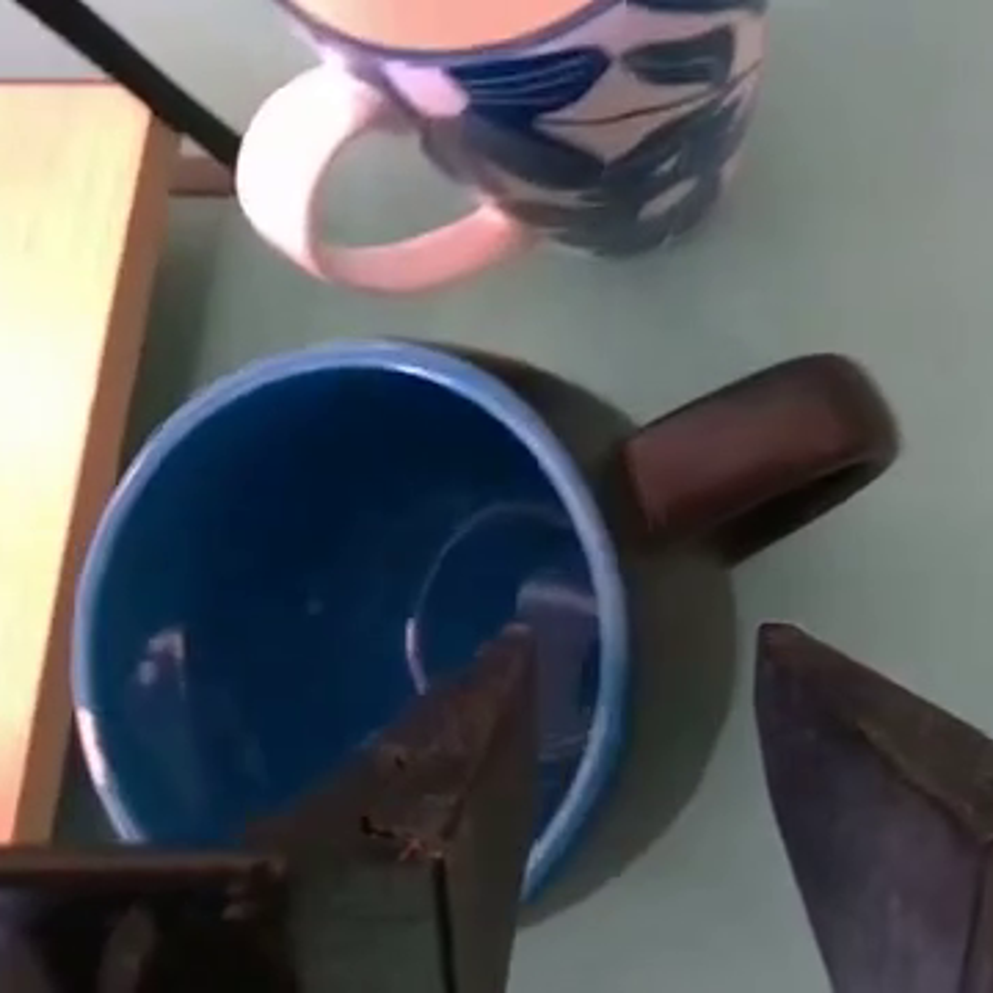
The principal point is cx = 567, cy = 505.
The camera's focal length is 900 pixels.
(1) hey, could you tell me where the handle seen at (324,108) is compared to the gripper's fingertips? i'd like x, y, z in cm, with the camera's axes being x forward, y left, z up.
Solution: (3.7, 5.0, 8.4)
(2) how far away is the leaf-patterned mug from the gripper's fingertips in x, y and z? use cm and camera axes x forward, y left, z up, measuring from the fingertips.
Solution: (3.1, 1.0, 8.3)
